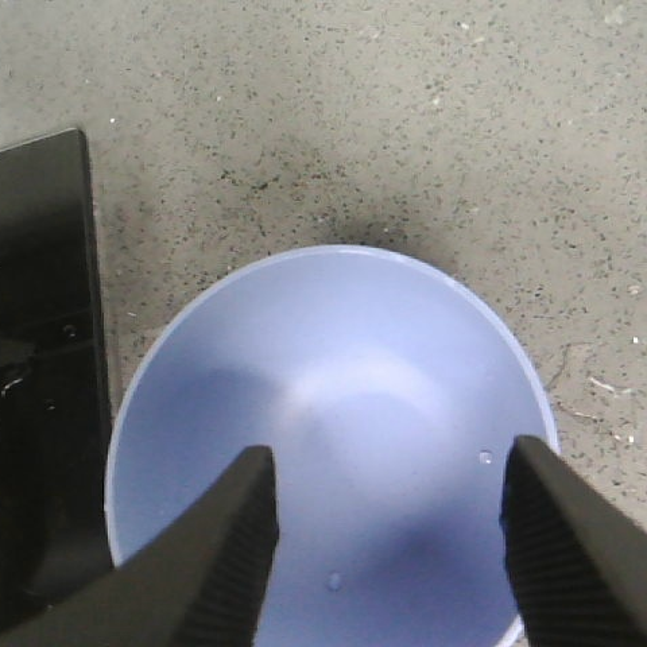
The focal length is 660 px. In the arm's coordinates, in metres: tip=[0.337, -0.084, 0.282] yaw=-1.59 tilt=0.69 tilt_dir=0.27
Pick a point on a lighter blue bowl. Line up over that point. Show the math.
Lighter blue bowl: pixel (387, 390)
Spot straight below the gripper: (484, 500)
Gap right in the picture: about -0.040 m
Gap up in the picture: about 0.046 m
Picture right, in the arm's axes = (cos(yaw), sin(yaw)) = (cos(-1.59), sin(-1.59)) = (-0.019, -1.000)
Picture up, in the arm's axes = (-sin(yaw), cos(yaw)) = (1.000, -0.019)
Move = gap right * picture right + gap up * picture up = -0.040 * (-0.019, -1.000) + 0.046 * (1.000, -0.019) = (0.047, 0.039) m
Goal = tip + move = (0.337, -0.084) + (0.047, 0.039) = (0.384, -0.045) m
Length of the move = sqrt(0.047^2 + 0.039^2) = 0.061 m
Lined up to begin with (within 0.02 m)? 0.061 >= 0.02, so no
